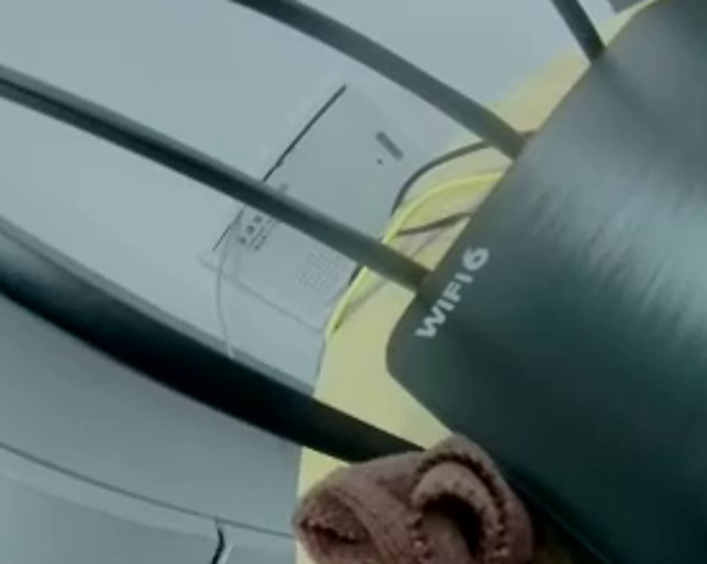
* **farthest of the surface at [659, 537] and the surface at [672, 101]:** The surface at [672, 101].
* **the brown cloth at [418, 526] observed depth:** 0.076 meters.
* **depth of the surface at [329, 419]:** 0.091 meters.
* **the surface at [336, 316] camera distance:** 0.298 meters.
